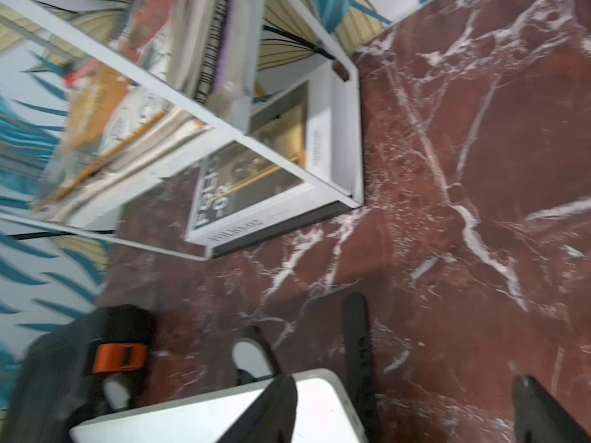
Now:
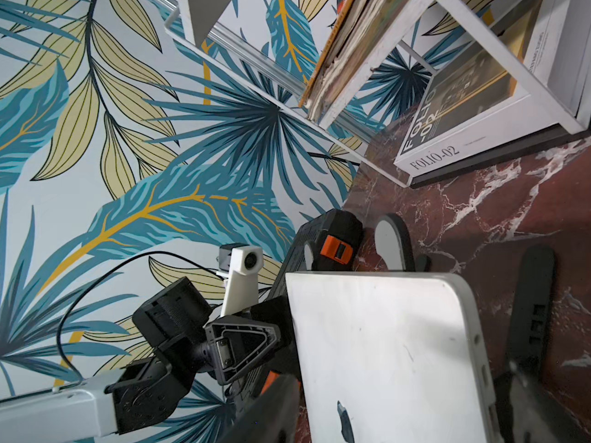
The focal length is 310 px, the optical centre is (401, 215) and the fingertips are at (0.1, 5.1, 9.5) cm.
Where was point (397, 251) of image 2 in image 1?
[261, 361]
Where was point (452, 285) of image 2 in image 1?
[325, 378]
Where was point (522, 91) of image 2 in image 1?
[312, 180]
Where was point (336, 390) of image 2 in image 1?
out of view
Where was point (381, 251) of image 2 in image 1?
[244, 367]
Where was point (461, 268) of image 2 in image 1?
[293, 328]
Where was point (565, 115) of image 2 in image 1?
[343, 197]
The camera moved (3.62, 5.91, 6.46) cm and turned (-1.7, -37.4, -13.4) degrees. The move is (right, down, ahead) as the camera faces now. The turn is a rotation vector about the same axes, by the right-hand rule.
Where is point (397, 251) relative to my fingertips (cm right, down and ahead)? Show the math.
Match in image 1: (261, 361)
Lens distortion: small, but non-square pixels can throw off triangulation
Depth: about 16.5 cm
Right of the camera = (x - centre x) * depth / focal length = (397 - 401) * 16.5 / 310 = -0.2 cm
Down from the camera = (y - centre y) * depth / focal length = (251 - 215) * 16.5 / 310 = 1.9 cm
From the fingertips = (right, down, depth) - fingertips = (-0.2, 1.9, 16.5) - (0.1, 5.1, 9.5) = (-0.3, -3.2, 7.0) cm
If I closed now, would that point be between the fingertips? no
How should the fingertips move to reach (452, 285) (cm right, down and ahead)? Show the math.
Match in image 1: (325, 378)
Lens distortion: small, but non-square pixels can throw off triangulation
Depth: about 11.1 cm
Right of the camera: about 1.8 cm
Down from the camera: about 2.3 cm
From the fingertips = (right, down, depth) - fingertips = (1.8, 2.3, 11.1) - (0.1, 5.1, 9.5) = (1.7, -2.8, 1.6) cm
If I closed now, would that point be between the fingertips? no
